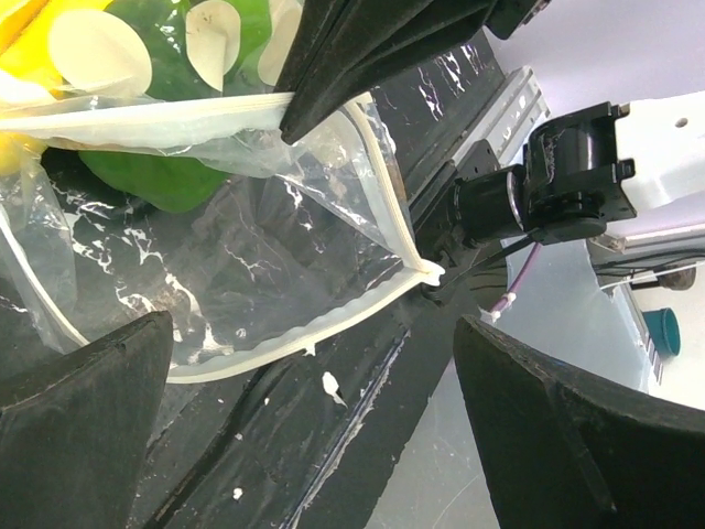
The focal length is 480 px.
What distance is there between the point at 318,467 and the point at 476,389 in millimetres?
201

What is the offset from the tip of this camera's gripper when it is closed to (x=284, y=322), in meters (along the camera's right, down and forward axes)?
(-0.030, 0.018, 0.152)

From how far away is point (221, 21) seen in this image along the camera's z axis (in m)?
0.15

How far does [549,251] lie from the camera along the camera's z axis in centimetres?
59.9

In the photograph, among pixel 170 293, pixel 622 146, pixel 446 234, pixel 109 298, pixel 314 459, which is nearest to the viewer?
pixel 109 298

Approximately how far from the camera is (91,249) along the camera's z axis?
8.74 inches

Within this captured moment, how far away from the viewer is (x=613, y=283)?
722 millimetres

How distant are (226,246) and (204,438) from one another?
0.354 feet

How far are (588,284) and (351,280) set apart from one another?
462 millimetres

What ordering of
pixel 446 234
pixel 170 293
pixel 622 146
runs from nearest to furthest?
pixel 170 293, pixel 622 146, pixel 446 234

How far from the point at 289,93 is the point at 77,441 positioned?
0.12 metres

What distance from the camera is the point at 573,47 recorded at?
602 millimetres

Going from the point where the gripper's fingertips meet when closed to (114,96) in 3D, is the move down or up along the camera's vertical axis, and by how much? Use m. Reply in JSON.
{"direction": "up", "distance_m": 0.071}

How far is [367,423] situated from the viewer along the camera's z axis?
0.33 m

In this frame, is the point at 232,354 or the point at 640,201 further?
the point at 640,201

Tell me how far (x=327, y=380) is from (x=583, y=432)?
0.819ft

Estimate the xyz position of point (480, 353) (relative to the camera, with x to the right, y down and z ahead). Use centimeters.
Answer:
(3.4, 2.4, 12.9)

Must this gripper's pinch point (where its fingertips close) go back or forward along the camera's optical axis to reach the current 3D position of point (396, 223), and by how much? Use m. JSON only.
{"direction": "forward", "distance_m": 0.082}

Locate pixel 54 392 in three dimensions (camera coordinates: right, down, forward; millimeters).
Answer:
(-54, 23, 82)

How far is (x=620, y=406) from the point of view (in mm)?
80

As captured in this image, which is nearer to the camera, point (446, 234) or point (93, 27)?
point (93, 27)

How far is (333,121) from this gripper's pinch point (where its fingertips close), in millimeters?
97

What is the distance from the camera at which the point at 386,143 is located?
393 millimetres

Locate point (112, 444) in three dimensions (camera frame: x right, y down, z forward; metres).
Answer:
(-0.055, 0.041, 0.105)

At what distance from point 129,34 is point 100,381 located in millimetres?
101

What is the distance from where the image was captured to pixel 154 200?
8.62 inches
